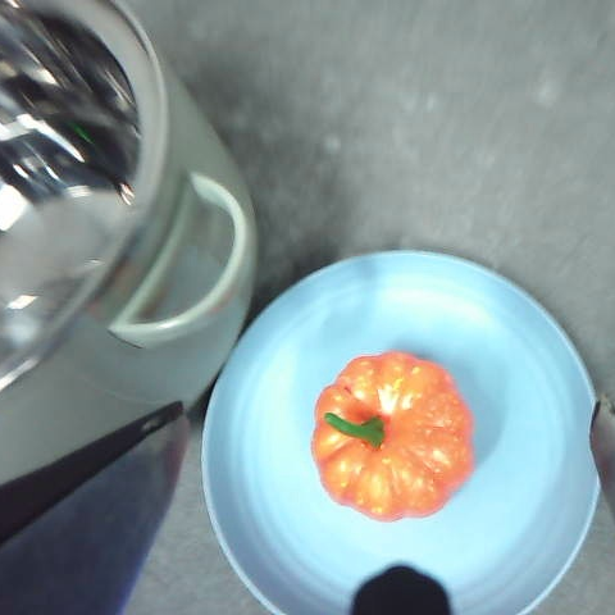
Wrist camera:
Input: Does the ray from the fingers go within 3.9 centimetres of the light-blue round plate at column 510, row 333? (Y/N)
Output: N
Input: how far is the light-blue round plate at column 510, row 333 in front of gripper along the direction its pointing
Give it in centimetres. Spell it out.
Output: eighteen centimetres
